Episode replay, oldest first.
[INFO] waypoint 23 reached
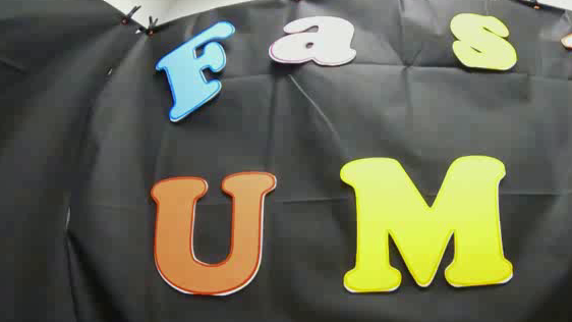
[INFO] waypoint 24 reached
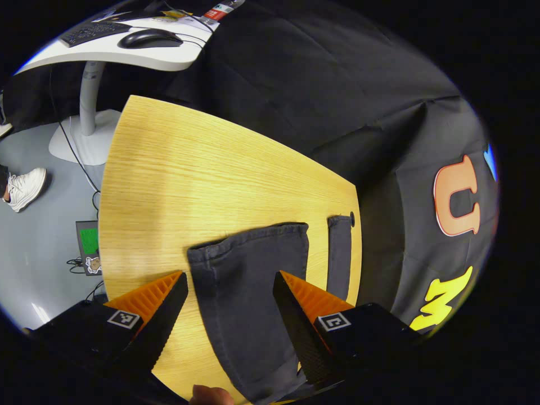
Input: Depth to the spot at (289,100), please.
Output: roughly 618mm
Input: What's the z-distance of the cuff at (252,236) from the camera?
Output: roughly 202mm
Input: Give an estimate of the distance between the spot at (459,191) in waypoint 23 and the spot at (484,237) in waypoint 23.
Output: roughly 128mm
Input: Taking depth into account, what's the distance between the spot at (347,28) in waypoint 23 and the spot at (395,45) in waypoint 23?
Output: roughly 143mm
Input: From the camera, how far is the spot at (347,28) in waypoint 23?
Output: roughly 837mm
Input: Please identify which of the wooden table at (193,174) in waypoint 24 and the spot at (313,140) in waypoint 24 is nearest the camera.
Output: the wooden table at (193,174) in waypoint 24
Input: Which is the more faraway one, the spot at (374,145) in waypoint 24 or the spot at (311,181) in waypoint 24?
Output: the spot at (374,145) in waypoint 24
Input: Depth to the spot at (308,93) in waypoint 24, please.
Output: roughly 578mm
